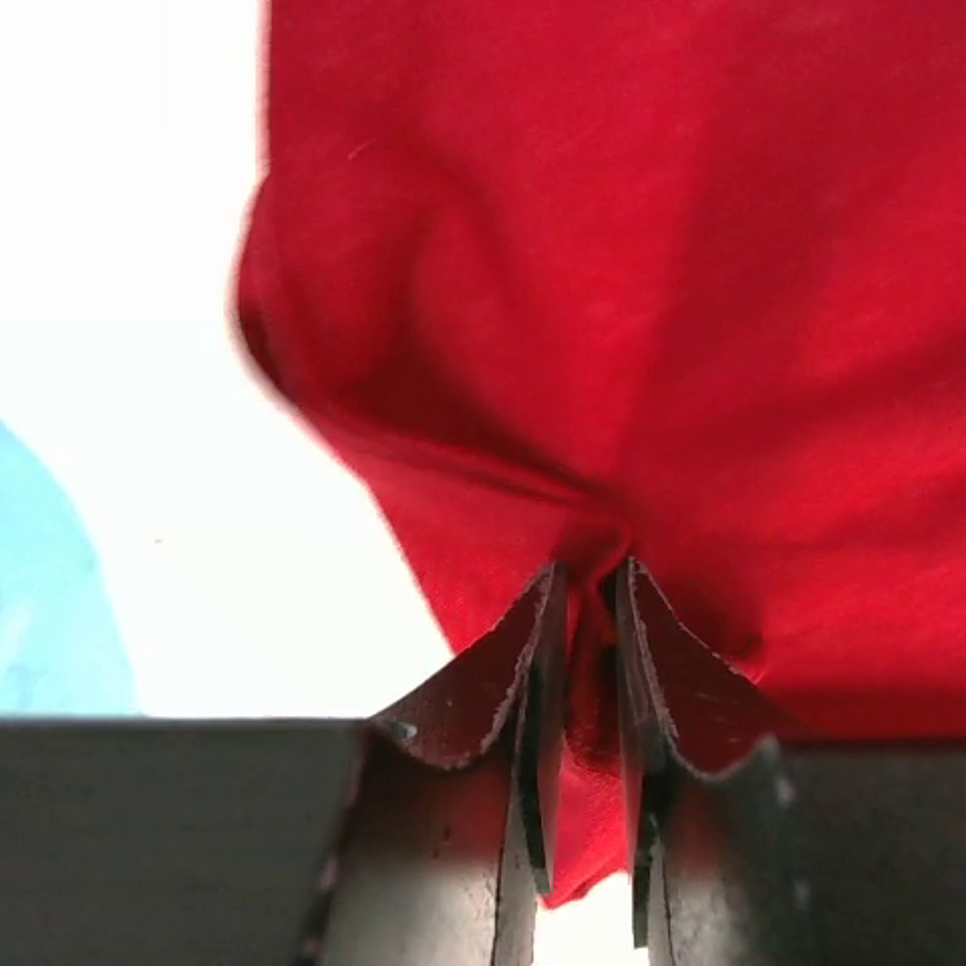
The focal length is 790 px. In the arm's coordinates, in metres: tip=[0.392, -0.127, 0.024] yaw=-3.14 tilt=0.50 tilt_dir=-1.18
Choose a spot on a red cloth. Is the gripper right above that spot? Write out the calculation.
Red cloth: pixel (820, 306)
Spot straight below the gripper: (587, 584)
Offset right in the picture ≈ 0.037 m
Offset up in the picture ≈ 0.052 m
Picture right, in the arm's axes = (cos(yaw), sin(yaw)) = (cos(-3.14), sin(-3.14)) = (-1.000, -0.002)
Picture up, in the arm's axes = (-sin(yaw), cos(yaw)) = (0.002, -1.000)
Move = offset right × picture right + offset up × picture up = 0.037 × (-1.000, -0.002) + 0.052 × (0.002, -1.000) = (-0.037, -0.052) m
Target = tip + move = (0.392, -0.127) + (-0.037, -0.052) = (0.355, -0.179) m
Length of the move = √((-0.037)² + (-0.052)²) = 0.064 m
Lined up (within 0.02 m)? 0.064 ≥ 0.02, so no
